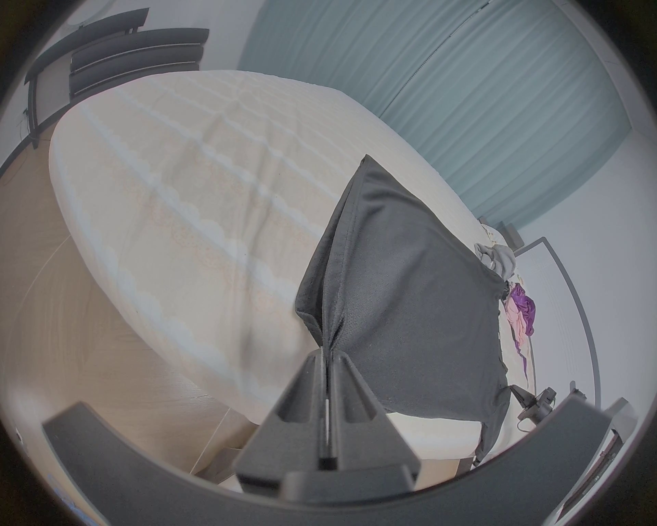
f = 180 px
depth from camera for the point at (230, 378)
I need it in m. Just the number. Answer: 0.100
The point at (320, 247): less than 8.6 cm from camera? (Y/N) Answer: N.
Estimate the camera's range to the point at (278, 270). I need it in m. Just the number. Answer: 0.149
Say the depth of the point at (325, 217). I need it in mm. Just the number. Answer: 208
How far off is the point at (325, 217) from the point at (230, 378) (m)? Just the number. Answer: 0.183
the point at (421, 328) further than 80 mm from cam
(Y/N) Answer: Y.
